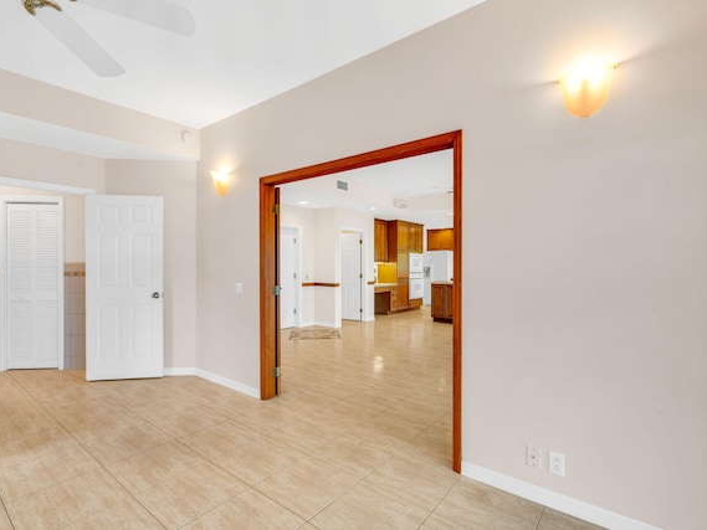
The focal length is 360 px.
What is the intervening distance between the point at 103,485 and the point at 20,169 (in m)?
3.38

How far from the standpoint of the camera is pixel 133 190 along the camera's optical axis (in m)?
4.24

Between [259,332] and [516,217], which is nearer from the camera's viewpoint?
[516,217]

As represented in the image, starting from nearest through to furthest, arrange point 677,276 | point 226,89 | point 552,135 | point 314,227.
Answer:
point 677,276, point 552,135, point 226,89, point 314,227

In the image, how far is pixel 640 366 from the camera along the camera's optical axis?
171 centimetres

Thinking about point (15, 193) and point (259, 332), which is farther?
point (15, 193)

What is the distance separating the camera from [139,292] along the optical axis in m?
4.12

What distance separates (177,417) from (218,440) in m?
0.63

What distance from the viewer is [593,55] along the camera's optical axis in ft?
5.94

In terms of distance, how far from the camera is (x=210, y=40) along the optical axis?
2.57m

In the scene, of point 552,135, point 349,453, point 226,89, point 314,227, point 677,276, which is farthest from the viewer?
point 314,227

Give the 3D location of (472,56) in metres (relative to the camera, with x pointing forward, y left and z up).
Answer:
(2.19, -0.73, 1.28)

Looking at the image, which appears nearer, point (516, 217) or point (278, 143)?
point (516, 217)

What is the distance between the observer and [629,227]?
1.73m

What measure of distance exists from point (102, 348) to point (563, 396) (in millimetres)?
4520

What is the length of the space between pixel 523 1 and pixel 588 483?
263 cm

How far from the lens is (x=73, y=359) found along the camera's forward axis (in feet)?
14.9

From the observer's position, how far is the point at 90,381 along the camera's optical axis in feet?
13.2

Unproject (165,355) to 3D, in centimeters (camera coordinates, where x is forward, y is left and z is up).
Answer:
(427, 224, -108)

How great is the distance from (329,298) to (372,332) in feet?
4.05

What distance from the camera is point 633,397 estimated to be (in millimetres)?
1724

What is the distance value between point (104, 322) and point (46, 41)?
2.76 m

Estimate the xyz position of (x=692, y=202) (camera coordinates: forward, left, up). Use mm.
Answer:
(1599, -1522, 279)
